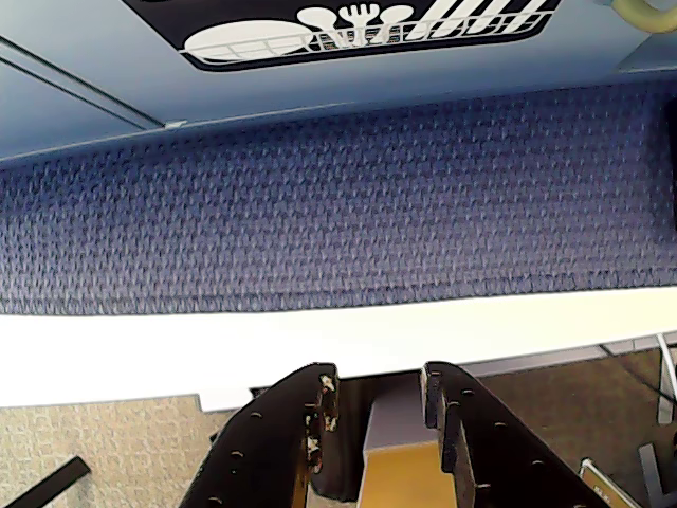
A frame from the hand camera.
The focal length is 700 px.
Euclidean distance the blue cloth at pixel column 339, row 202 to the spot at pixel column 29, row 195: 14.7 cm.
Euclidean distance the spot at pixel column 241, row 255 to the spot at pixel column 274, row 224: 2.1 cm.
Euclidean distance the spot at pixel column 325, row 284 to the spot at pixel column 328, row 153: 5.9 cm.
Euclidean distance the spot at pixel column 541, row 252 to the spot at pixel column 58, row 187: 22.5 cm.
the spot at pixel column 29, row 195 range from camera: 31.9 cm.
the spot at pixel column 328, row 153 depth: 31.4 cm.
